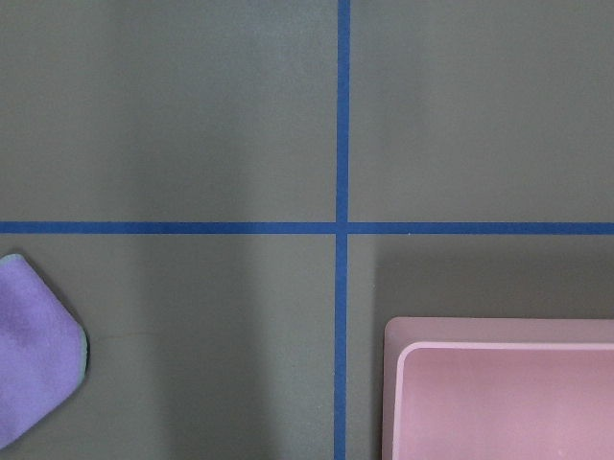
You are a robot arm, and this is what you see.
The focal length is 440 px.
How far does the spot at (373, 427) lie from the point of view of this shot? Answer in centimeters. 38.0 cm
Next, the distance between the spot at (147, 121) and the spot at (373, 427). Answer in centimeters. 32.3 cm
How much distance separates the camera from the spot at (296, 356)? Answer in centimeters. 37.8 cm
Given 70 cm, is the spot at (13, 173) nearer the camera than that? yep
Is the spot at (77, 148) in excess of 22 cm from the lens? yep
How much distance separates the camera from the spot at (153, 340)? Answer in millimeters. 378 mm
